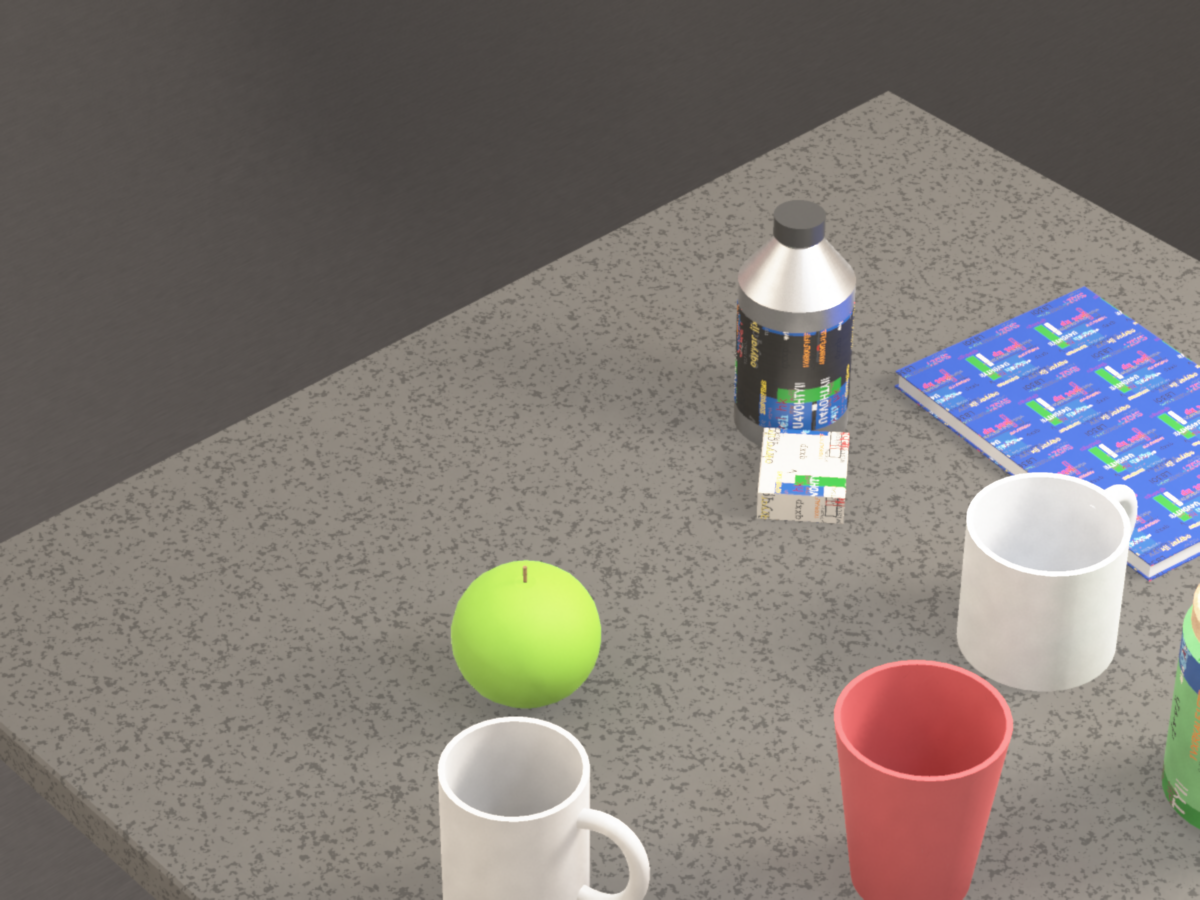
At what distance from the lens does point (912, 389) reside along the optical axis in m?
2.031

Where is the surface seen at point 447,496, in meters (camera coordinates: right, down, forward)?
(-0.089, 0.027, 1.959)

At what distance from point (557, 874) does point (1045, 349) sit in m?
0.570

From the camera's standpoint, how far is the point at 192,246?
362.6cm

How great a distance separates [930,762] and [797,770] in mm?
92

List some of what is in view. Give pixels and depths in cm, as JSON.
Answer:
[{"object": "cup", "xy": [911, 813], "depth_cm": 163.4}, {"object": "box", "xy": [803, 476], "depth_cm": 194.1}]

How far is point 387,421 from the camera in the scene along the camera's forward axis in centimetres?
201.5

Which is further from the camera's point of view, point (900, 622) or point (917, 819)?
point (900, 622)

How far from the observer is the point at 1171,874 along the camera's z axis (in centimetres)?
171.6

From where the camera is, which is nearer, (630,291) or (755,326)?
(755,326)

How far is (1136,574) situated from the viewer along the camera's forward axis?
1904 mm

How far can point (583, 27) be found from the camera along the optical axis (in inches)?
157.02

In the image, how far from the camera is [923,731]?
1.702 meters

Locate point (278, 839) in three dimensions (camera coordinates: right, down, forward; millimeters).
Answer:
(-166, 201, 1736)

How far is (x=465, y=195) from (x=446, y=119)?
0.518 feet

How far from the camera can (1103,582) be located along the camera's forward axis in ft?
5.874

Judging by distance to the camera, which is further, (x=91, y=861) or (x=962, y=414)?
(x=91, y=861)

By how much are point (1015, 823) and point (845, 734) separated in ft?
0.431
